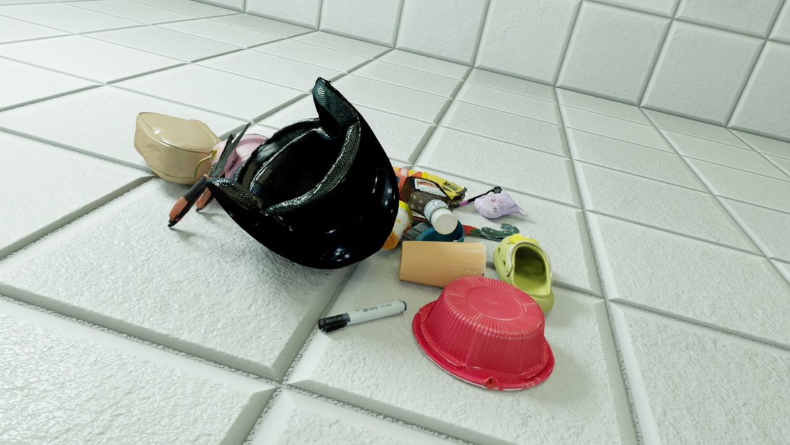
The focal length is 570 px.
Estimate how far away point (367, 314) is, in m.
0.731
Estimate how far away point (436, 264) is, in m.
0.813
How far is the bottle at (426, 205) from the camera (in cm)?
93.8
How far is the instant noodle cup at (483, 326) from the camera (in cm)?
74.3
